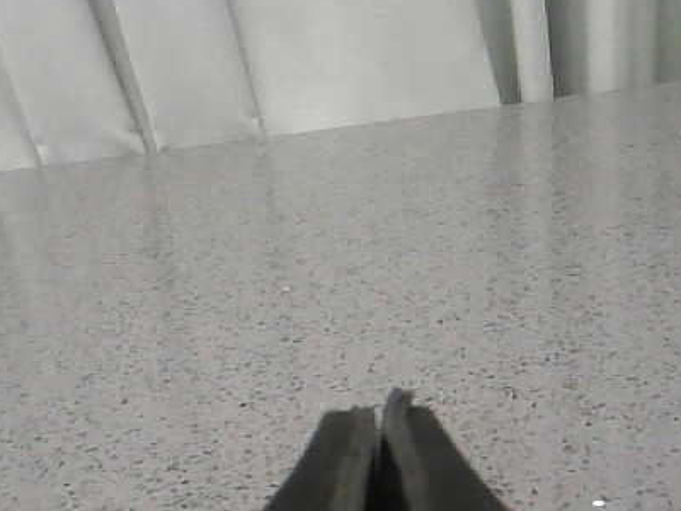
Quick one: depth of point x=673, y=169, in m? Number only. 0.471
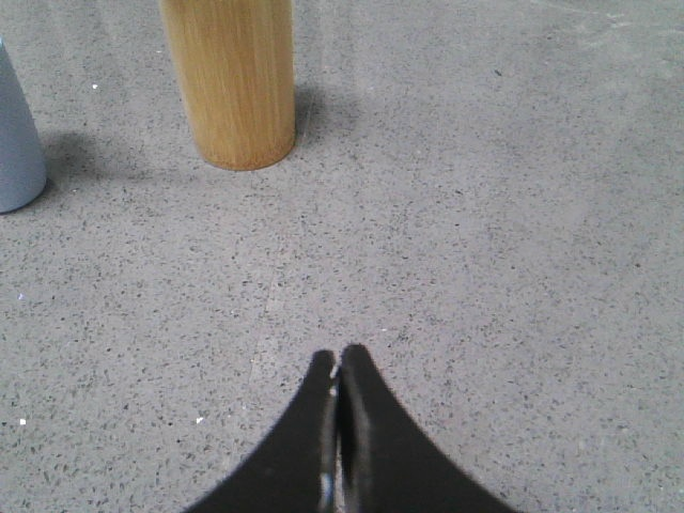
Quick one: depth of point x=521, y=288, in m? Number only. 0.331
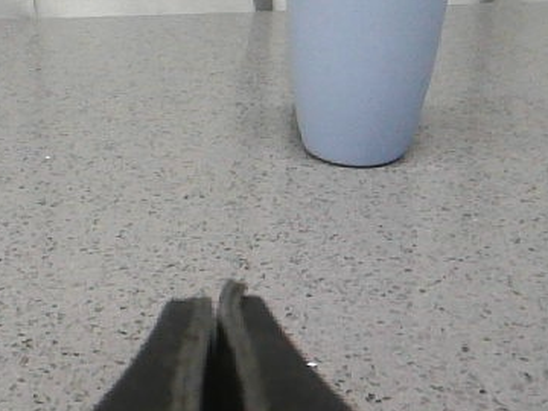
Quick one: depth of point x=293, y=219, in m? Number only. 0.321
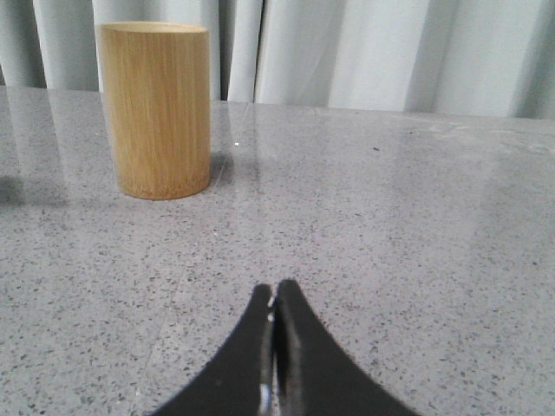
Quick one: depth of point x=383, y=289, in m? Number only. 0.258
